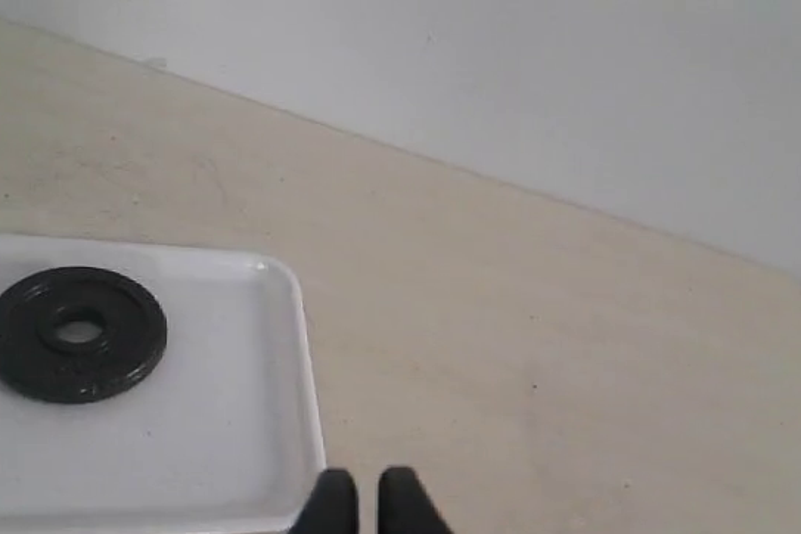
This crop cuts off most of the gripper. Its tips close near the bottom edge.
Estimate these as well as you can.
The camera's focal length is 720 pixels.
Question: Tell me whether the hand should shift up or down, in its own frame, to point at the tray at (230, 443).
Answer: down

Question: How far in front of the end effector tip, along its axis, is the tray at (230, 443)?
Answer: 24.2 cm

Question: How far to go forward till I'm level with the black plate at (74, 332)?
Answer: 27.8 cm

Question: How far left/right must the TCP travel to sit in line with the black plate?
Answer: 16.4 cm left

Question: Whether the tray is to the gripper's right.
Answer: no

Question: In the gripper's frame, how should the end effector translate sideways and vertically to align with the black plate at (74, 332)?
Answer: 16.4 cm left and 7.5 cm down

